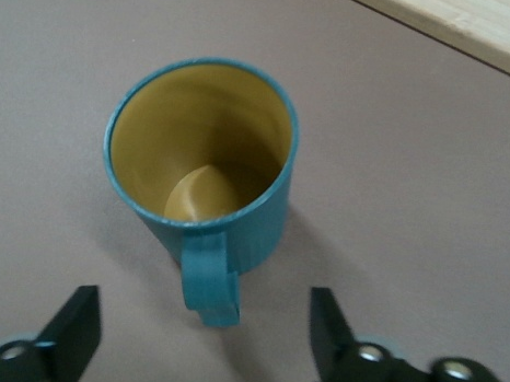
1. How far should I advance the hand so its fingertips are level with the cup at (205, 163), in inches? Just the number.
4.4
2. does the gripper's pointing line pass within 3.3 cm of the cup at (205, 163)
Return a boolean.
false
